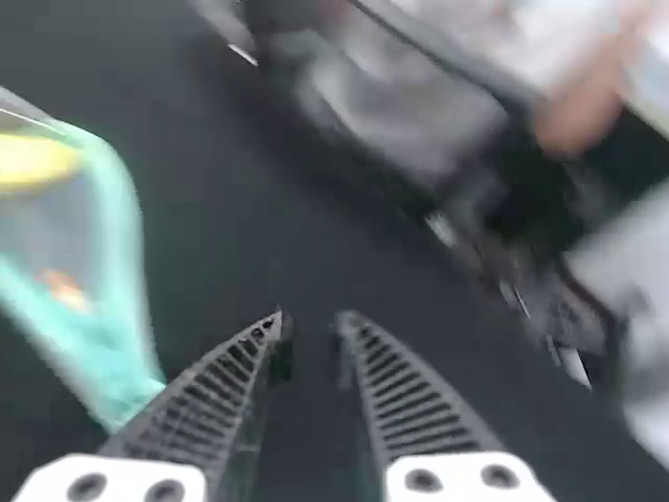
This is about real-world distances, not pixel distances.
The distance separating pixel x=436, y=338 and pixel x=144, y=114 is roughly 379 millimeters.
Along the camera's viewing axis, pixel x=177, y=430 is 86 millimeters out.
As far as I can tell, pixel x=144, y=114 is 501 millimeters from the camera.
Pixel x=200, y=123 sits 522 millimeters from the camera.
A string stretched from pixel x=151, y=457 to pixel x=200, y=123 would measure 487 millimeters.
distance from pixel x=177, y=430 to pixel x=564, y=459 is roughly 468 millimeters
